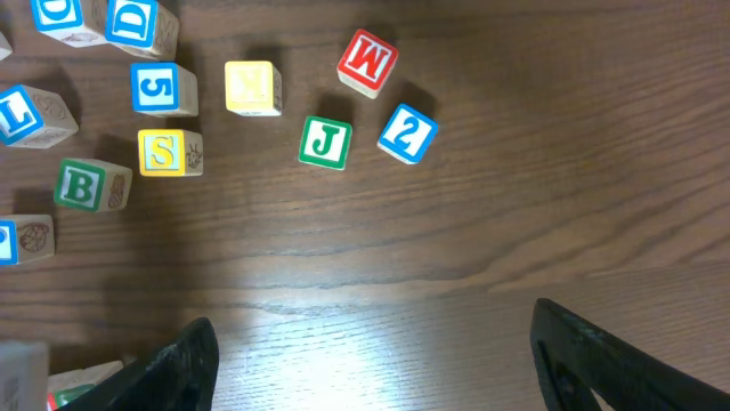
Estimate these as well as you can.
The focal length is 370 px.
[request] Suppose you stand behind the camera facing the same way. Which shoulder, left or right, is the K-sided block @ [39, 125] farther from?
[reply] right
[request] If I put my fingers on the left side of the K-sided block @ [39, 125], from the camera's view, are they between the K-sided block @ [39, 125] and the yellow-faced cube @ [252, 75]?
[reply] no
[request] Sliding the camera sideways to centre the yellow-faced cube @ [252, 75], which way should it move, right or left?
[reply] left
